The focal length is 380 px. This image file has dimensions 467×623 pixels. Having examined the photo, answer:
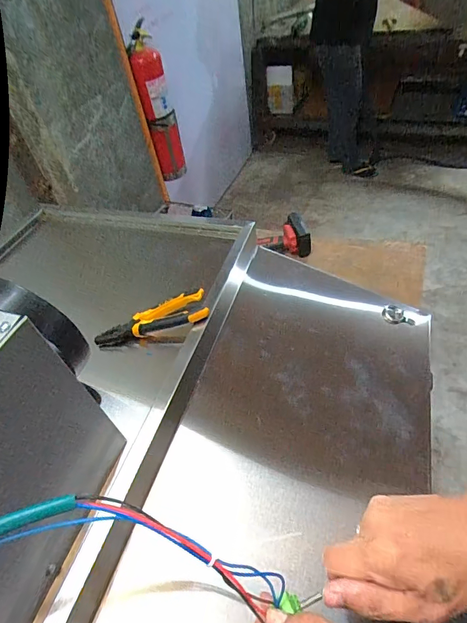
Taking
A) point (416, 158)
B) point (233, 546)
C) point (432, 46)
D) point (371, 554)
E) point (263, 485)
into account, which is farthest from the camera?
point (416, 158)

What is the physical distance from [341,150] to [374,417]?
235.6cm

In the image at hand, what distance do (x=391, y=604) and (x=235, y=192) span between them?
2474mm

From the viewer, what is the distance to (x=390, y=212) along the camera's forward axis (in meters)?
2.16

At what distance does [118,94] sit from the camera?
1.26 meters

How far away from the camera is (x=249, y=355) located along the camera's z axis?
550mm

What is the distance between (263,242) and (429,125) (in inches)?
80.42

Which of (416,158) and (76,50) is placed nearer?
(76,50)

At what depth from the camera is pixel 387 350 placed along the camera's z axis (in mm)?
620

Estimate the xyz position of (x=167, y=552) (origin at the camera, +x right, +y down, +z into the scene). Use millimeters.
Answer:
(-69, 254, 396)

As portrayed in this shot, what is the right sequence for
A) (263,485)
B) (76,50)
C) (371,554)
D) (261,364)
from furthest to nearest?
(76,50)
(261,364)
(263,485)
(371,554)

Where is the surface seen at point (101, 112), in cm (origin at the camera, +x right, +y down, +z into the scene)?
(-42.5, -64.2, 120.9)

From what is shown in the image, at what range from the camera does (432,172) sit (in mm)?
2319

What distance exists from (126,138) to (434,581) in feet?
4.77

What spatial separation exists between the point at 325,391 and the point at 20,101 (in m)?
1.12

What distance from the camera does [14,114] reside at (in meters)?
1.06

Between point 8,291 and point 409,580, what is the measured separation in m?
0.40

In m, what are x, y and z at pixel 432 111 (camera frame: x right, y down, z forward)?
(1.234, -1.240, 2.329)

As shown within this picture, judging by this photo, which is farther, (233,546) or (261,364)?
(261,364)

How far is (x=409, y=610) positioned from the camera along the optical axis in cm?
25.1

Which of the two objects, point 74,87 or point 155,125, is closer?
point 74,87

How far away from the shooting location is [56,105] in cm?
108.6

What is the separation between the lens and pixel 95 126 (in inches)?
47.30
